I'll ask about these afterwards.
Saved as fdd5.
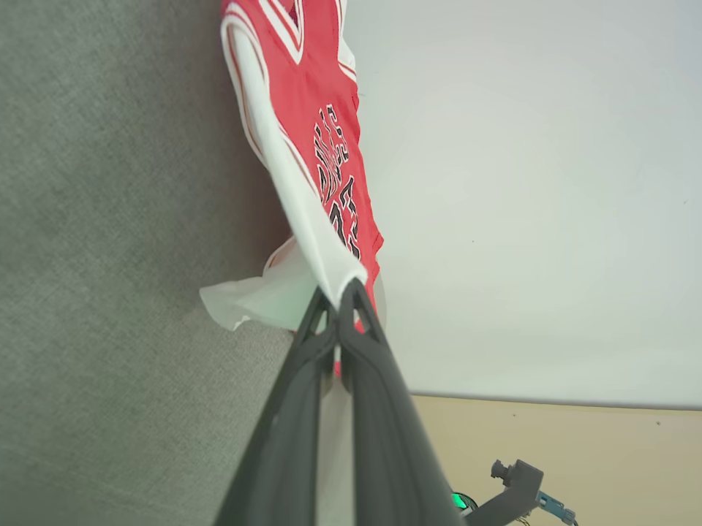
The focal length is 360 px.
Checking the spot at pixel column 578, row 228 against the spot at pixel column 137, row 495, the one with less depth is the spot at pixel column 137, row 495.
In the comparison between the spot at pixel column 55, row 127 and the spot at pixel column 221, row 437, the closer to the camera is the spot at pixel column 55, row 127.
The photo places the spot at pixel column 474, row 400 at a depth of 134 cm.
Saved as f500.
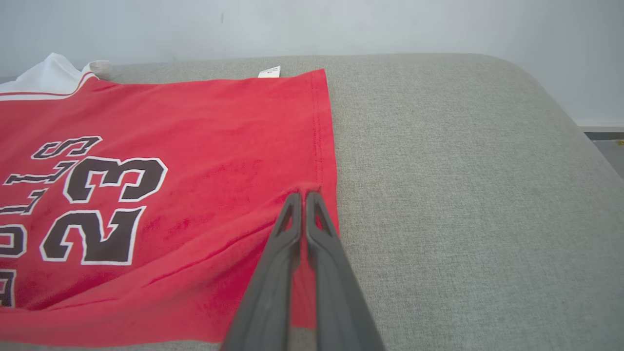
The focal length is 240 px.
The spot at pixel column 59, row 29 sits 41 cm from the camera.
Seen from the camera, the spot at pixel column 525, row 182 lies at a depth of 21 cm.
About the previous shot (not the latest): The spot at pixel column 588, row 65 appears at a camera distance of 57 cm.
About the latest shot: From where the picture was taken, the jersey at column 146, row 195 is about 19 cm away.
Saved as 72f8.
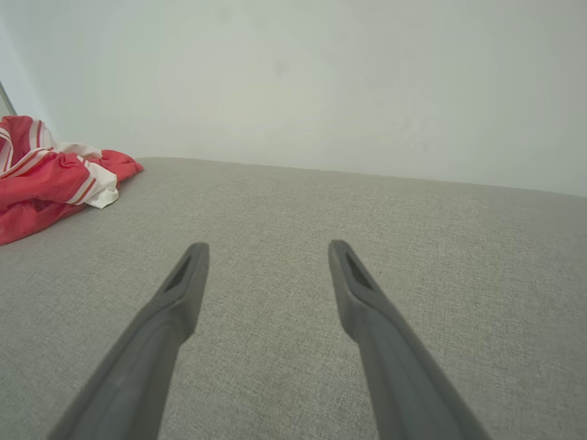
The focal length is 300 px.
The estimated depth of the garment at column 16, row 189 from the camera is 33 cm.
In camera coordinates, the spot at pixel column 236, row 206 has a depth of 35 cm.
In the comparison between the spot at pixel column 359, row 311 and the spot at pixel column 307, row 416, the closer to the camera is the spot at pixel column 359, row 311.
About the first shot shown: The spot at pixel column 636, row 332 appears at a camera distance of 104 cm.
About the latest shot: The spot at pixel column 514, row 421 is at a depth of 14 cm.
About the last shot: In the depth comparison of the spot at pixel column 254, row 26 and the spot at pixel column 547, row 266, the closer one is the spot at pixel column 547, row 266.
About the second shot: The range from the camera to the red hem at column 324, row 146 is 22 cm.
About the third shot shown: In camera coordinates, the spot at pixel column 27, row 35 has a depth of 80 cm.
